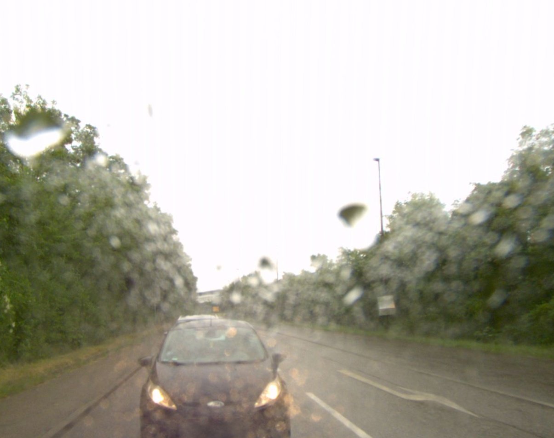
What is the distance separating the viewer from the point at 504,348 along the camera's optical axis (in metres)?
14.7

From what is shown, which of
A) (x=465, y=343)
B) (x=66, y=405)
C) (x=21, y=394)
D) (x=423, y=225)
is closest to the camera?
(x=66, y=405)

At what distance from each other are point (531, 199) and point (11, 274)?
1823 centimetres

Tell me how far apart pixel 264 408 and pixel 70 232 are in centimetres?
1584

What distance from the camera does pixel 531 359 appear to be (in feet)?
42.6

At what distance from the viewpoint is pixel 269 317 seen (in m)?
62.1

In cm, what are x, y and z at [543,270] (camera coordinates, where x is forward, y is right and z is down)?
(1778, 984, 220)

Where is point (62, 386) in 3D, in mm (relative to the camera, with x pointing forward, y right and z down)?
(8878, -5218, 3952)

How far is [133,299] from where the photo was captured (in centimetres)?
2820

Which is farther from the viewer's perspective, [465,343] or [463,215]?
[463,215]

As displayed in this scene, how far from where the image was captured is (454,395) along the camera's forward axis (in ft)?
26.0

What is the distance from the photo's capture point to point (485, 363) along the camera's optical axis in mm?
12461

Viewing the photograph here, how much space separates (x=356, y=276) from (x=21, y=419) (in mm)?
24754

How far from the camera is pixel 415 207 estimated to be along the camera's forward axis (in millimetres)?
22053

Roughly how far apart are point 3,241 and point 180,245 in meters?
34.5

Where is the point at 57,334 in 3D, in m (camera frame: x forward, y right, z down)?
(13.33, -7.78, 3.93)

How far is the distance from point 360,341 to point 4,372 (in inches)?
629

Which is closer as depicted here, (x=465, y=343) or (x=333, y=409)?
(x=333, y=409)

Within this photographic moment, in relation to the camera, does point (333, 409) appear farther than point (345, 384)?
No

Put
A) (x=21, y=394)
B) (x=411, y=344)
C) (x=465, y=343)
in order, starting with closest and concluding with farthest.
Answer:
1. (x=21, y=394)
2. (x=465, y=343)
3. (x=411, y=344)

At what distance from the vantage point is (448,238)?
1999 cm

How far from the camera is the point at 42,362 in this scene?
11463mm

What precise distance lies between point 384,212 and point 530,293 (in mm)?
10794
